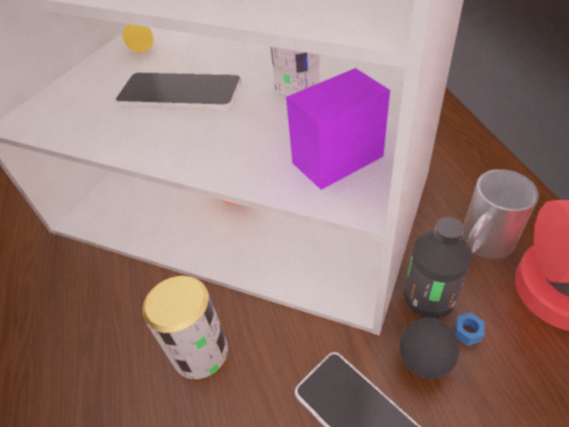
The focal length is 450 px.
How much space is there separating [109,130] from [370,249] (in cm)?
37.2

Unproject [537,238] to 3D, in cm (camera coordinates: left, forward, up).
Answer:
(-31.5, 52.9, -3.2)

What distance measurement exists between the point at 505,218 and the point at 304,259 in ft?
0.888

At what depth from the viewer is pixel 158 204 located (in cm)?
72.5

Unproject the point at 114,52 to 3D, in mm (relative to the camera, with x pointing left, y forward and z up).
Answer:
(253, 695, 242)

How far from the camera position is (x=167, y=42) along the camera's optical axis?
0.706 metres

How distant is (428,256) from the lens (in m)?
0.490

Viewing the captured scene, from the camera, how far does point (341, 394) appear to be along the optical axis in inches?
19.50

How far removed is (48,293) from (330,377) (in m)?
0.403

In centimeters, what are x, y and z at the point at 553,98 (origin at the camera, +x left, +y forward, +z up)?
(-51.1, 80.8, 21.9)

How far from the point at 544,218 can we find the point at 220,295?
423mm

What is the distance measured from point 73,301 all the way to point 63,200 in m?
0.172

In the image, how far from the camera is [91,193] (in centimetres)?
75.5

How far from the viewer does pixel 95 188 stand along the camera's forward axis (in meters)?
0.764

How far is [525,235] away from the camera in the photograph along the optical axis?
24.81 inches

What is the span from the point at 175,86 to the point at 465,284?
0.468 metres

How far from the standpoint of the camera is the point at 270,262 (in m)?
0.628

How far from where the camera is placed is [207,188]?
1.561 ft
